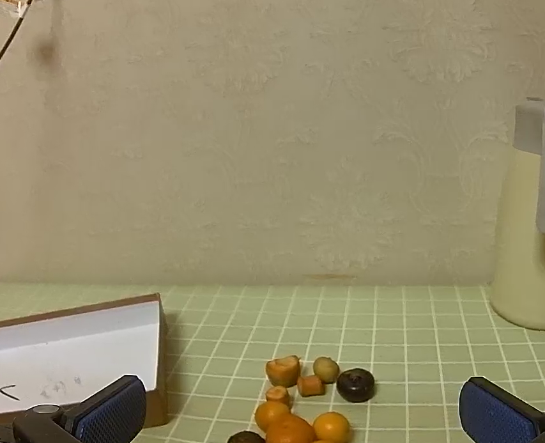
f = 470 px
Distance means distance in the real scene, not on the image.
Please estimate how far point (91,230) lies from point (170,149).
20.7 cm.
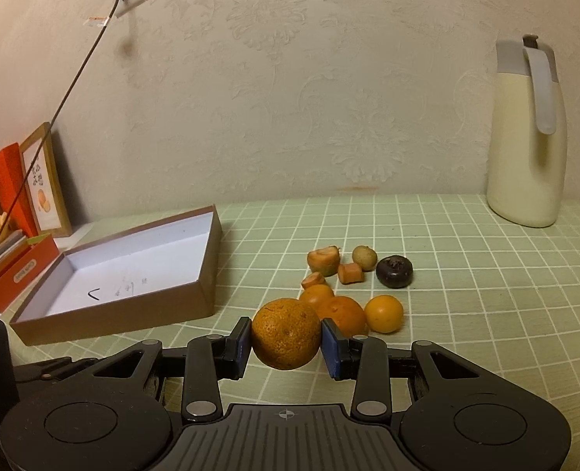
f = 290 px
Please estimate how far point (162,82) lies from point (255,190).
30.3 cm.
